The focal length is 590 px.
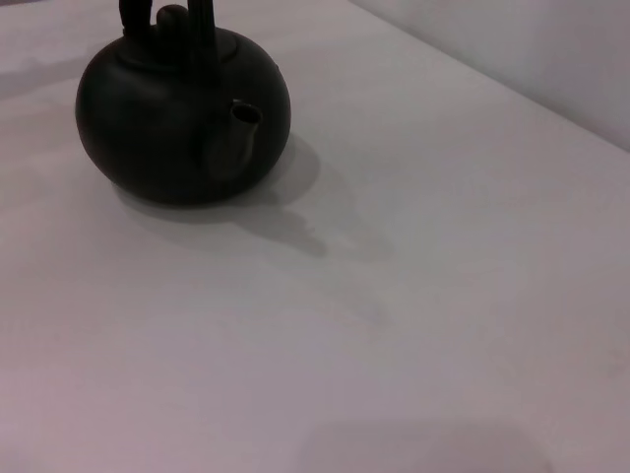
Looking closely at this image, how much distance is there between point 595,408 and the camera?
266 millimetres

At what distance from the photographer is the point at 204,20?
31.5 centimetres

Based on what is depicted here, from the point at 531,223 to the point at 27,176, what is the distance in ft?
1.078

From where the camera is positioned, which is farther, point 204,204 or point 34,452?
point 204,204

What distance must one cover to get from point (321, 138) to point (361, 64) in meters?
0.140

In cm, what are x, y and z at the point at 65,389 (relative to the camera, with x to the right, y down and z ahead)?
(-11.5, 6.8, 27.0)

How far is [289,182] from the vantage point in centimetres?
40.0

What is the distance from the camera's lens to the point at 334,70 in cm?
54.0

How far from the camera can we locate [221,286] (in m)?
0.323

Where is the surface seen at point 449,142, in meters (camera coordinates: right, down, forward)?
(0.094, -0.071, 0.441)

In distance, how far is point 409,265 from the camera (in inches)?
13.24

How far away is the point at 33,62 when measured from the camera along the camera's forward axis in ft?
1.791

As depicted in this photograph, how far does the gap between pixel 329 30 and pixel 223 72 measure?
310mm

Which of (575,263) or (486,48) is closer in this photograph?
(575,263)

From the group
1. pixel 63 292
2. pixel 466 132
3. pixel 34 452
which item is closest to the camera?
pixel 34 452

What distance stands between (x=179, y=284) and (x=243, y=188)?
0.081 m

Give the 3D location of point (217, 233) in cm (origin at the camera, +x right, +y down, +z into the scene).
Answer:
(-6.3, -0.3, 35.8)

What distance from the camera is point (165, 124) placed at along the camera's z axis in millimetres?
328

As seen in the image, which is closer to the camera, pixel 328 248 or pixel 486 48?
pixel 328 248

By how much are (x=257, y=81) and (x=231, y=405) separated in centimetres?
18.8

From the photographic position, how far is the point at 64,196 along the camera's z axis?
385mm

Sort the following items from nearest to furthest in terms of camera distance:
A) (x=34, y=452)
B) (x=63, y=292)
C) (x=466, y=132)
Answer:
(x=34, y=452) < (x=63, y=292) < (x=466, y=132)

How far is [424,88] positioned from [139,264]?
11.66 inches
